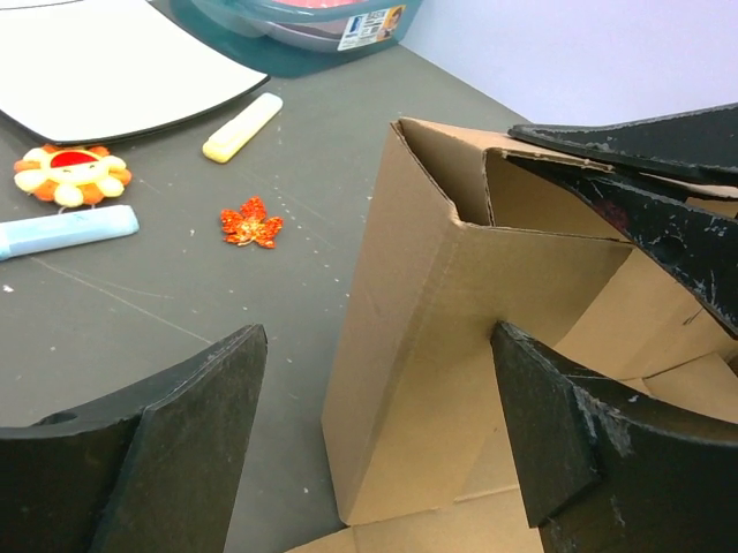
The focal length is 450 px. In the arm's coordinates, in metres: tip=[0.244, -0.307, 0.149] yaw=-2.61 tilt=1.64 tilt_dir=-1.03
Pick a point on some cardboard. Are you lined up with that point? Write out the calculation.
Cardboard: pixel (475, 242)
Spot straight below the gripper: (314, 479)
Error right in the image ≈ 0.015 m
Error up in the image ≈ 0.002 m
Image right, in the arm's axes = (cos(yaw), sin(yaw)) = (cos(-2.61), sin(-2.61)) = (-0.862, -0.507)
Image up, in the arm's axes = (-sin(yaw), cos(yaw)) = (0.507, -0.862)
Move = error right × image right + error up × image up = 0.015 × (-0.862, -0.507) + 0.002 × (0.507, -0.862) = (-0.012, -0.009) m
Target = tip + move = (0.244, -0.307) + (-0.012, -0.009) = (0.232, -0.316) m
Distance to move = √((-0.012)² + (-0.009)²) = 0.015 m
Lined up (within 0.02 m)? 0.015 < 0.02, so yes
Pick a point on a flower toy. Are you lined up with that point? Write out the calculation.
Flower toy: pixel (73, 177)
Spot straight below the gripper: (314, 479)
Error right in the image ≈ -0.189 m
Error up in the image ≈ 0.169 m
Image right, in the arm's axes = (cos(yaw), sin(yaw)) = (cos(-2.61), sin(-2.61)) = (-0.862, -0.507)
Image up, in the arm's axes = (-sin(yaw), cos(yaw)) = (0.507, -0.862)
Move = error right × image right + error up × image up = -0.189 × (-0.862, -0.507) + 0.169 × (0.507, -0.862) = (0.249, -0.050) m
Target = tip + move = (0.244, -0.307) + (0.249, -0.050) = (0.493, -0.357) m
Distance to move = √(0.249² + (-0.050)²) = 0.254 m
Lined up (within 0.02 m)? 0.254 ≥ 0.02, so no
